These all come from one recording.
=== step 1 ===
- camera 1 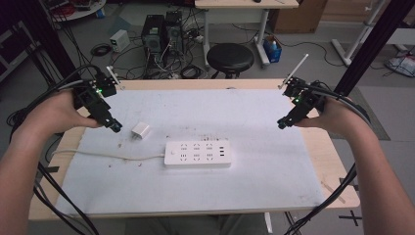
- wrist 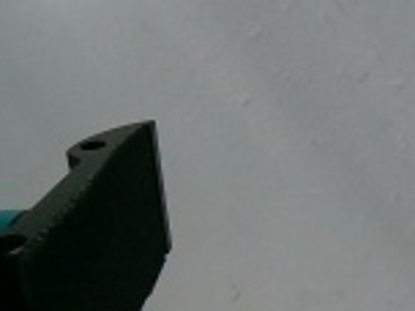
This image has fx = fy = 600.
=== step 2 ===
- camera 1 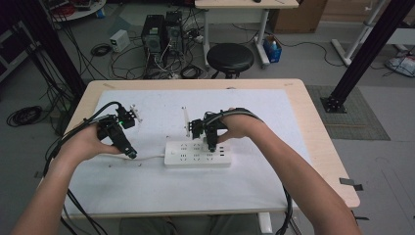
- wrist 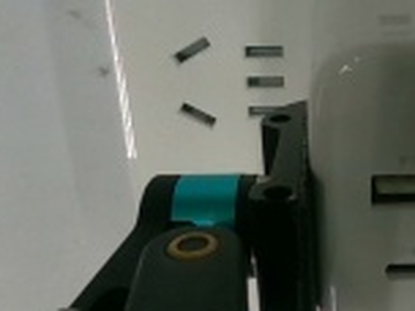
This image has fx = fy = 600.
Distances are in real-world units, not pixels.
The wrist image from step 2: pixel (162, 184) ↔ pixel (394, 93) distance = 1.5 inches
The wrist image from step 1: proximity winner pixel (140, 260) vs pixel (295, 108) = pixel (140, 260)
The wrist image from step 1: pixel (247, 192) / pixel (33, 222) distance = 9.2 inches
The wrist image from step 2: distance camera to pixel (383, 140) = 3.4 inches
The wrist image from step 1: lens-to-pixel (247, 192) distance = 12.1 inches
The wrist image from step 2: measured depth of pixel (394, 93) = 3.3 inches
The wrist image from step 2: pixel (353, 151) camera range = 3.4 inches
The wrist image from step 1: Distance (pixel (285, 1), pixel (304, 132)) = 2.7 inches
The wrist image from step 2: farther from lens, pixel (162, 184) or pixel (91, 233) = pixel (91, 233)
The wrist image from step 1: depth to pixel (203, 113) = 12.1 inches
